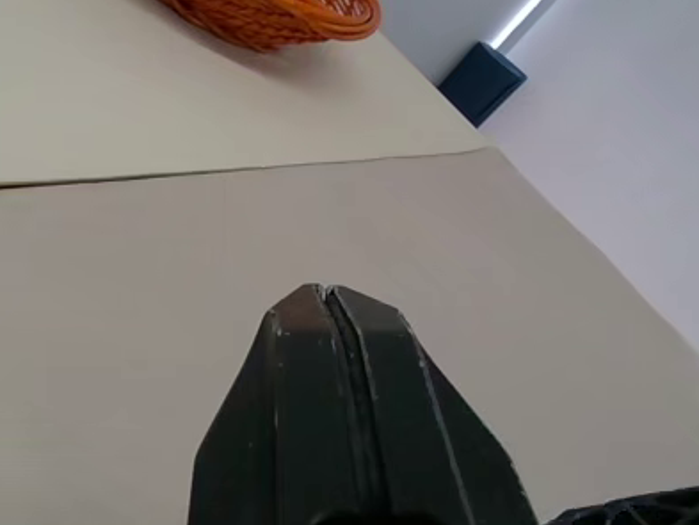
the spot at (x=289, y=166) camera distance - 36.9 centimetres
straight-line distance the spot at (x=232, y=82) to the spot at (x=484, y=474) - 34.5 centimetres
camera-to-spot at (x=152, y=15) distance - 37.0 centimetres
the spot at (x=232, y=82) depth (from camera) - 38.0 centimetres
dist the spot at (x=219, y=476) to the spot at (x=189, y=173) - 25.4 centimetres
